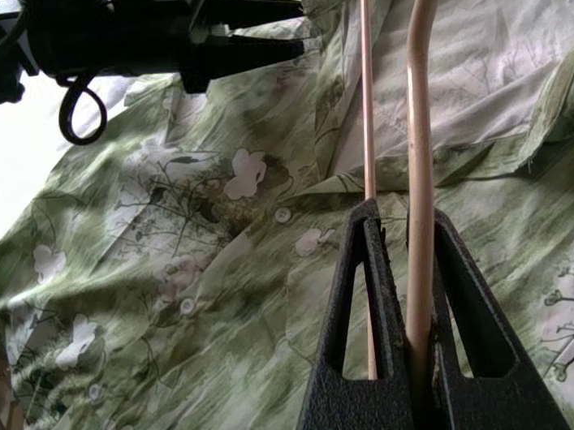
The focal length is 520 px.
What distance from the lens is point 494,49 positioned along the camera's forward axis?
0.36 metres

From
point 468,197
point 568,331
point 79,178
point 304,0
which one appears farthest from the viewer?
point 79,178

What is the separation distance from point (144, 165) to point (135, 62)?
11.5cm

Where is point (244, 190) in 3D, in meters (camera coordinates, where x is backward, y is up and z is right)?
(-0.435, 0.020, -0.033)

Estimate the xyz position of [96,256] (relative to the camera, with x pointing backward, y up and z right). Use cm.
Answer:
(-50.4, -3.9, -17.2)

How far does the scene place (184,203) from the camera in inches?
18.30

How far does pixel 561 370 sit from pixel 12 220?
1.842 ft

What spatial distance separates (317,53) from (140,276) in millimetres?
241

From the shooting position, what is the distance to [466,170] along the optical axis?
1.089ft

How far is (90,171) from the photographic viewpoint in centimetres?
53.2

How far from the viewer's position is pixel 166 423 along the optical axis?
1.291 ft

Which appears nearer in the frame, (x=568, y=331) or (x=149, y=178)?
(x=568, y=331)

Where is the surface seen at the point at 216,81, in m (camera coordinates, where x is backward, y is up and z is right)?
(-0.507, 0.124, -0.064)

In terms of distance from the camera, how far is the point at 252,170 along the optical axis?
1.450 ft

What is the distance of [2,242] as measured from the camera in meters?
0.57

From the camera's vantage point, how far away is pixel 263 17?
1.445 ft

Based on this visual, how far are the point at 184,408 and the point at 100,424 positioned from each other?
0.255 ft

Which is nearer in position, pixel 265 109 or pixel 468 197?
pixel 468 197

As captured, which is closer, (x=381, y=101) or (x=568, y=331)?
(x=568, y=331)

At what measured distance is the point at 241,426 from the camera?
35.2cm

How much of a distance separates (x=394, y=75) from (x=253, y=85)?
146 mm

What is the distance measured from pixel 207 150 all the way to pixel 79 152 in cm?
14.6

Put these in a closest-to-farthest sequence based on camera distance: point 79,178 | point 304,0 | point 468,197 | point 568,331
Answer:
point 568,331, point 468,197, point 304,0, point 79,178
